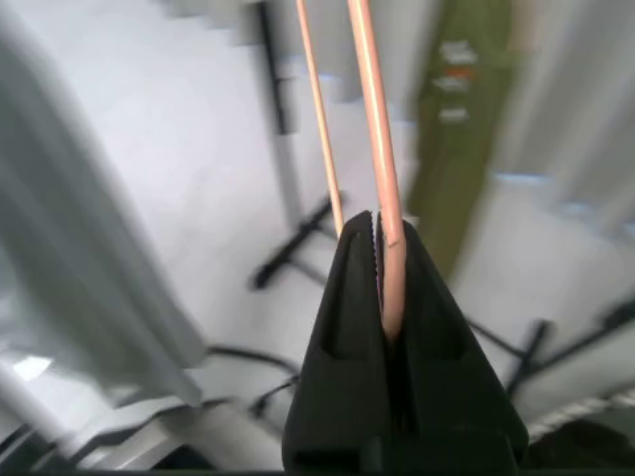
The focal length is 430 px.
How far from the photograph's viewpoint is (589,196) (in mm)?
1217

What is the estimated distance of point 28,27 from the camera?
193.4 centimetres

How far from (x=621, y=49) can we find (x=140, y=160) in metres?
1.446

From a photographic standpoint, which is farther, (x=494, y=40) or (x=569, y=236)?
(x=569, y=236)

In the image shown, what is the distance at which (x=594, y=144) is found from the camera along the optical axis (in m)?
1.069

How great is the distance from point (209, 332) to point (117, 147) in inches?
31.72

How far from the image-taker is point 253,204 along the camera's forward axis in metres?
1.417

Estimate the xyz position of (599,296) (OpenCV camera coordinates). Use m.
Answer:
(0.804, 0.167, 1.158)

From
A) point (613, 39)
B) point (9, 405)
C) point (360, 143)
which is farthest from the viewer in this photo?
point (360, 143)

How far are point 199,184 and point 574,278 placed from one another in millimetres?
1218

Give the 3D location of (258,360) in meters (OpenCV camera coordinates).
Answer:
(-0.156, 0.329, 1.158)

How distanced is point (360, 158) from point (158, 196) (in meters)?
0.699

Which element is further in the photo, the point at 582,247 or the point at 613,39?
the point at 582,247

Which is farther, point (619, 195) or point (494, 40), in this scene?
point (619, 195)

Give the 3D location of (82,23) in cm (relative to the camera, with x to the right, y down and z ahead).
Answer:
(-104.9, -96.4, 194.0)

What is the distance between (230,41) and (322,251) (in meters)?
1.102

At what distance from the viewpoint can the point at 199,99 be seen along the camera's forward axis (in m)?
1.672

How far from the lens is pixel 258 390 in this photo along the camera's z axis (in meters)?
1.117

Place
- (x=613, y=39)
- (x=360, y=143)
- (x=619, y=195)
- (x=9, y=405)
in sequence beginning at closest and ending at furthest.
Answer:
(x=9, y=405) → (x=613, y=39) → (x=619, y=195) → (x=360, y=143)

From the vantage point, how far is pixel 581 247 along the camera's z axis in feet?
4.069

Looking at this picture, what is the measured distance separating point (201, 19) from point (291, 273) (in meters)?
1.304

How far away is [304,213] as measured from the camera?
1.391m

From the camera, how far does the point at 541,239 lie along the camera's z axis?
4.148 ft
